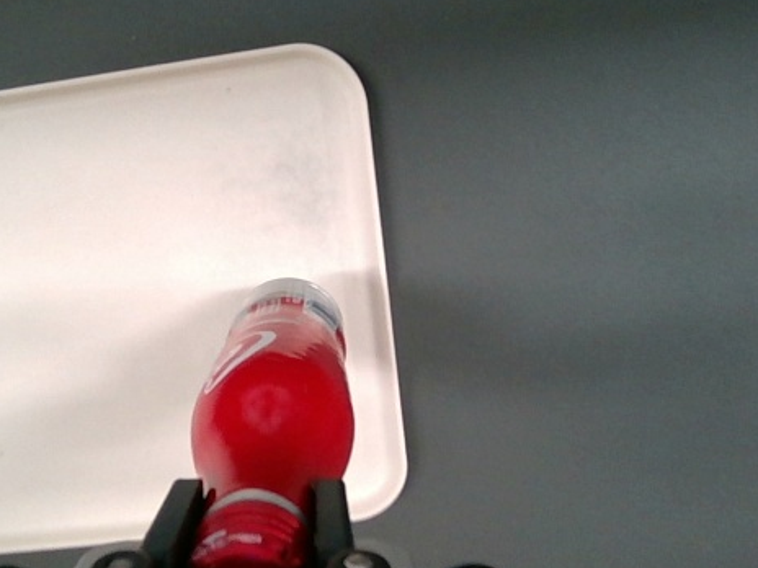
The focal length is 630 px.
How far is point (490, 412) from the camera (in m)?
0.364
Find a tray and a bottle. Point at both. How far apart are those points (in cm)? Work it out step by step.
Tray: at (7, 278), depth ≈ 35.7 cm
Bottle: at (271, 430), depth ≈ 16.3 cm
Offset in the image plane ≈ 16.2 cm
Depth offset = 35.7 - 16.3 = 19.4 cm
Straight-line distance = sqrt(offset in the image plane^2 + depth offset^2) = sqrt(16.2^2 + 19.4^2) = 25.3 cm
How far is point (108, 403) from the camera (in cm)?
37.1
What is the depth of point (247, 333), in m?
0.206
